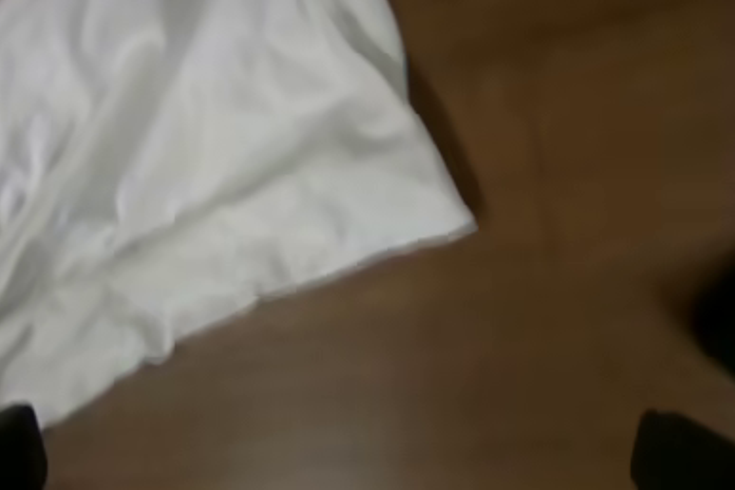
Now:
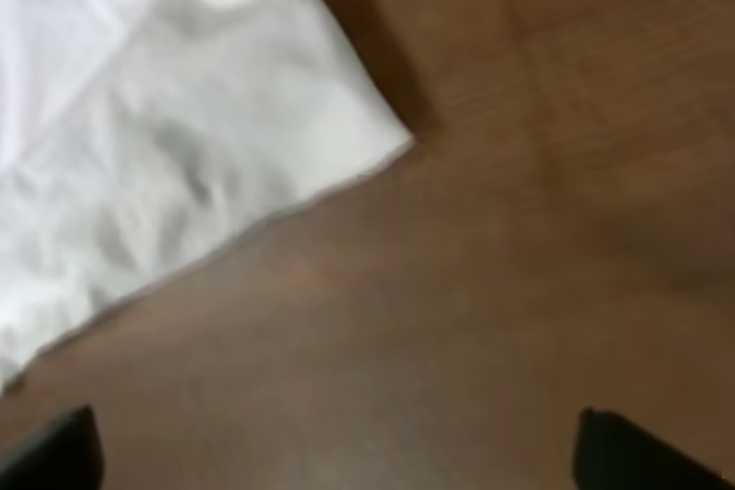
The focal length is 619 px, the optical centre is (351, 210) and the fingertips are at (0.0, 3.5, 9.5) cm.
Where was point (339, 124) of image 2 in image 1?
[432, 208]
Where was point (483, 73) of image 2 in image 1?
[519, 191]
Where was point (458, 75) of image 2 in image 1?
[505, 190]
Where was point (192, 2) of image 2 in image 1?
[354, 131]
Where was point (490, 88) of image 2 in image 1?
[522, 199]
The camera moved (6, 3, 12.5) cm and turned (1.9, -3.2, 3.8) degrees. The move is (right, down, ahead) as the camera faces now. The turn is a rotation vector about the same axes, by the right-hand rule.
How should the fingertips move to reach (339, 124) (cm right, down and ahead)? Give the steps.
In image 1: (432, 208)
Lens distortion: small
With the camera's turn undone = (432, 208) rotated by (-1.9, 3.2, -3.8) degrees = (468, 222)
Shift in x = 468 - 339 = 129 px
Pixels from centre = 468 - 351 = 117 px
Depth = (focal length × move right - pixels from centre × move ahead) / shift = (619 × 6 - 117 × 12.5) / 129 = (3714 - 1462.5) / 129 = 2251.5 / 129 = 17.5 cm
Right of the camera = (x - centre x) × depth / focal length = (339 - 351) × 17.5 / 619 = -0.3 cm
Down from the camera = (y - centre y) × depth / focal length = (124 - 210) × 17.5 / 619 = -2.4 cm
From the fingertips = (right, down, depth) - fingertips = (-0.3, -2.4, 17.5) - (0.0, 3.5, 9.5) = (-0.3, -5.9, 8.0) cm
Would the fingertips close on that exact spot? no
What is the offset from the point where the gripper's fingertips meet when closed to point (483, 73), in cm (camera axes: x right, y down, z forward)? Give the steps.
In image 1: (519, 191)
Lens distortion: small
With the camera's turn undone = (519, 191) rotated by (-1.9, 3.2, -3.8) degrees = (556, 199)
Shift in y = 199 - 73 = 126 px
Pixels from centre = 199 - 210 = -11 px
Depth = (focal length × move down - pixels from centre × move ahead) / shift = (619 × 3 - (-11) × 12.5) / 126 = (1857 - (-137.5)) / 126 = 1994.5 / 126 = 15.8 cm
Right of the camera = (x - centre x) × depth / focal length = (483 - 351) × 15.8 / 619 = 3.4 cm
Down from the camera = (y - centre y) × depth / focal length = (73 - 210) × 15.8 / 619 = -3.5 cm
From the fingertips = (right, down, depth) - fingertips = (3.4, -3.5, 15.8) - (0.0, 3.5, 9.5) = (3.4, -7.0, 6.3) cm
Would the fingertips close on that exact spot? no
